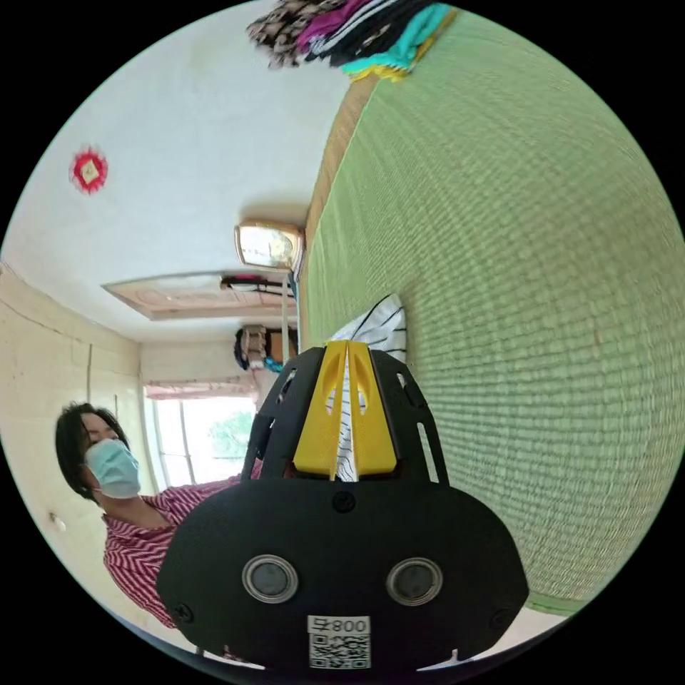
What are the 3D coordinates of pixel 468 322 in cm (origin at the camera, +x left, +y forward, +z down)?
(-9.8, 13.4, -2.0)

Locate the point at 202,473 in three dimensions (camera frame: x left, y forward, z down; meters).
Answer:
(2.242, 2.404, 2.026)

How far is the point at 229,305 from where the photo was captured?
1.787 metres

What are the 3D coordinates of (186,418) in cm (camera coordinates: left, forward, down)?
(239.8, 246.0, 109.0)

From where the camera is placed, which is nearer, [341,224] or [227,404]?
[341,224]

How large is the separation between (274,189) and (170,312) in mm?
1896

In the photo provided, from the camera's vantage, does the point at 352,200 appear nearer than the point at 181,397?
Yes

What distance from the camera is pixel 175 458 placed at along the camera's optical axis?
2.291 meters

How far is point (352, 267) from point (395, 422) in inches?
12.85

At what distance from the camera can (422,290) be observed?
0.182m

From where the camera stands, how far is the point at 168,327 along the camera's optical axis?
6.269ft

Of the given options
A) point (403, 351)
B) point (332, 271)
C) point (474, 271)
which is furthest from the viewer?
point (332, 271)

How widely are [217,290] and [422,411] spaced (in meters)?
1.756

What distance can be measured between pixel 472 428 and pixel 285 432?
140 mm

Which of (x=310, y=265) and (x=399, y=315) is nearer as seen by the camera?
(x=399, y=315)

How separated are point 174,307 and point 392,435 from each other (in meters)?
2.344

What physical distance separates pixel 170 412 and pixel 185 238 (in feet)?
9.671

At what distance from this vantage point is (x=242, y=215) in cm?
72.4

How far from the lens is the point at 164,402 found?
236.7cm

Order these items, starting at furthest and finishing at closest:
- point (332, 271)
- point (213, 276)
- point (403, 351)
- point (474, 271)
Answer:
point (213, 276) > point (332, 271) > point (403, 351) > point (474, 271)

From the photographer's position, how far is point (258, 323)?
7.106ft

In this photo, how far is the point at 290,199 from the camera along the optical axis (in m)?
0.685

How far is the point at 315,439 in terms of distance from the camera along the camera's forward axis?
6.8 cm
